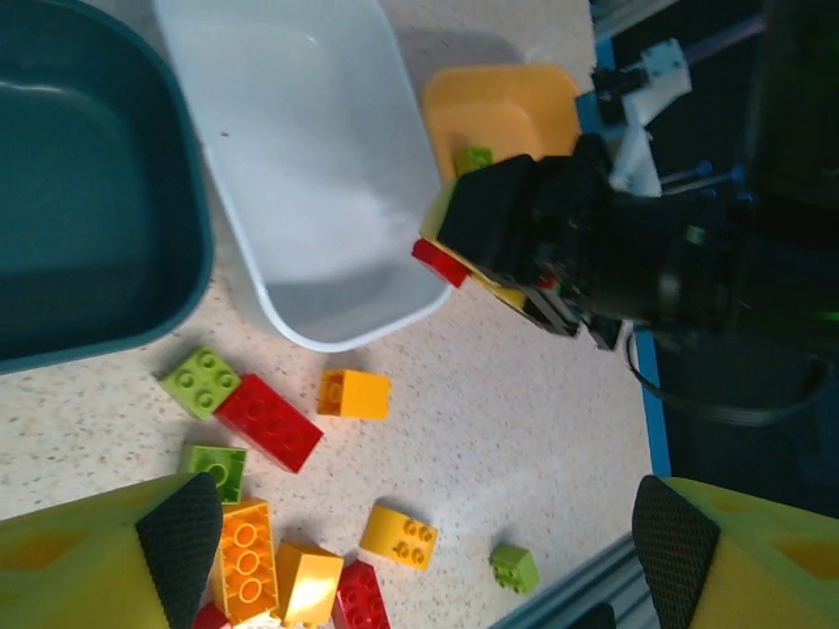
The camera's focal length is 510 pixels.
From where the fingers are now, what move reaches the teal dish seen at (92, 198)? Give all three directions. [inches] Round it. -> left: 7, up: 0, forward: 8
